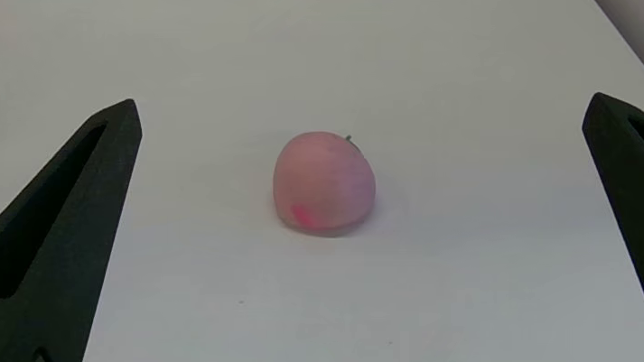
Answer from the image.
Estimate the distance from the camera to the spot at [328, 326]. Report lengths in centimeters. Reply in plain English.
Answer:
31.1 centimetres.
Compute the depth of the peach at [323, 181] in camera coordinates. Report lengths in centimeters. Reply in plain English.
Answer:
Looks like 33.6 centimetres.
If I drew a straight line from the spot at [216, 283] to the peach at [323, 181], how long would it be in centimeters? Reply in plain English.
Answer:
8.3 centimetres or so.
From the camera, how far is the spot at [641, 53] in centimeters? Reply in plain English.
Answer:
Approximately 54.2 centimetres.
What is the depth separation between the spot at [44, 192] and the spot at [594, 296], the farther of the two in centimeters? Reply in plain English.
Answer:
About 23.0 centimetres further away.
By how much does the camera's distance to the spot at [321, 93] exceed its distance to the spot at [520, 301] in centimeters? Reply in plain English.
Answer:
The spot at [321, 93] is 14.9 centimetres farther back.
Distance of the spot at [216, 283] from camera < 80 centimetres?
Answer:
yes
